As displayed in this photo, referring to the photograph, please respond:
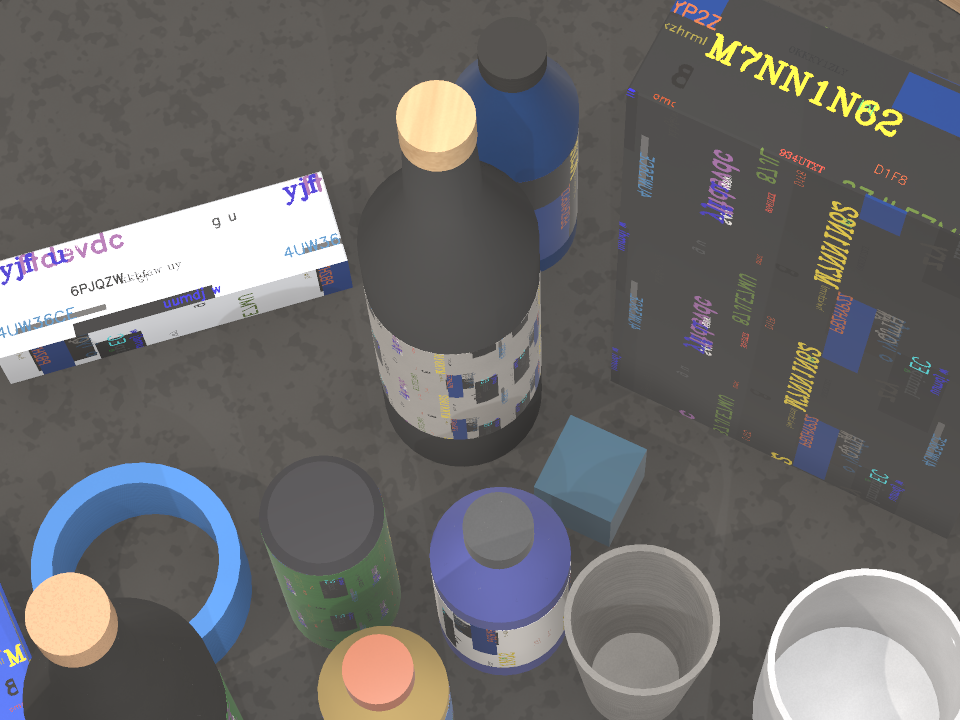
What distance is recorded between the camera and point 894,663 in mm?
1197

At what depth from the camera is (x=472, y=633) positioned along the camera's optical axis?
3.753 ft

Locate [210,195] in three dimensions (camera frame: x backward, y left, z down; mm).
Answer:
(-1295, 134, -82)

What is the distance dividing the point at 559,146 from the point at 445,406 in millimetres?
127

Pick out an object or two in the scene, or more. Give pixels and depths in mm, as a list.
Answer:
- cup (640,630): 1202 mm
- cube (591,479): 1195 mm

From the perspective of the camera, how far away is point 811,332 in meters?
1.081

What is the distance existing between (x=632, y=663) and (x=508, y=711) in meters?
0.061

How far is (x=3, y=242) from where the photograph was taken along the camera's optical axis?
128.9cm

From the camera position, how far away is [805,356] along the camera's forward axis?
110.7 centimetres

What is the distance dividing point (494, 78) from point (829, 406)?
207 millimetres

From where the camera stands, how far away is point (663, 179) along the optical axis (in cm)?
101.7

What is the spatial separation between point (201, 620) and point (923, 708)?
331 millimetres

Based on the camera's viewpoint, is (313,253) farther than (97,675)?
Yes

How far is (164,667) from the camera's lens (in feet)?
3.222

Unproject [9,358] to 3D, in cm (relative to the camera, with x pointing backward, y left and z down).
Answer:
(-123.3, 22.3, -0.1)

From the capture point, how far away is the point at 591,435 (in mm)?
1203

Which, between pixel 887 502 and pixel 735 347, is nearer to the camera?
pixel 735 347

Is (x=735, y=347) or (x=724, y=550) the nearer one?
(x=735, y=347)
